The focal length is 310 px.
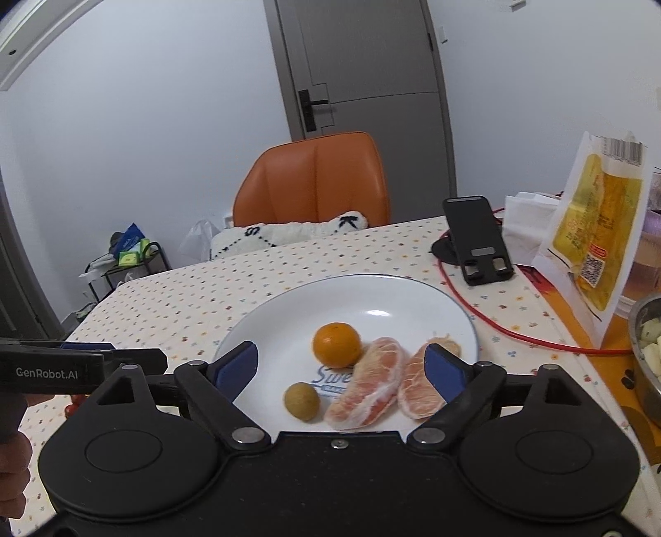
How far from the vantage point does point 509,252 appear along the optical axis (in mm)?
336

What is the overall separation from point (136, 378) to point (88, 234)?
242.3 centimetres

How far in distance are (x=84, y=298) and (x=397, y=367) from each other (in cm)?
275.1

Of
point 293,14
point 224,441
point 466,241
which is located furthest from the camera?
point 293,14

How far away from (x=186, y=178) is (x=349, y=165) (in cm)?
129.5

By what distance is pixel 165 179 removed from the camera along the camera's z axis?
1.584m

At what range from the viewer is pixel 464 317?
0.729ft

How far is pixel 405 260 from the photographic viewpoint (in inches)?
15.90

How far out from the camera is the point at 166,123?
4.698ft

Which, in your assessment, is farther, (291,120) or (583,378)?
(291,120)

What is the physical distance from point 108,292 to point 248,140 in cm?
154.3

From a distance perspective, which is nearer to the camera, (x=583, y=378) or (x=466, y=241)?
(x=583, y=378)

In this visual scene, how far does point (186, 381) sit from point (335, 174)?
2.481ft

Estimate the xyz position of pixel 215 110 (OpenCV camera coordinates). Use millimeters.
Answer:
(-687, -897, 1437)

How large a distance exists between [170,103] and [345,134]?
1.306m

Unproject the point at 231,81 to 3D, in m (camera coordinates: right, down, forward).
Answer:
(-0.588, -1.041, 1.368)

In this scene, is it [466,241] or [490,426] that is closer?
[490,426]

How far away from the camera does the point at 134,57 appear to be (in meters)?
1.193

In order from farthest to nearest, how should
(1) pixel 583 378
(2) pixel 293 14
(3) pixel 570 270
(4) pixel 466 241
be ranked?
1. (2) pixel 293 14
2. (4) pixel 466 241
3. (3) pixel 570 270
4. (1) pixel 583 378

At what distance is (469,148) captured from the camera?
136.9cm

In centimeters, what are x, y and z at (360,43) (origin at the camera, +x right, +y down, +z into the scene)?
(10.5, -121.8, 130.1)

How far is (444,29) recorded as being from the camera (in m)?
1.140

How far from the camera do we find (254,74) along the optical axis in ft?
4.467
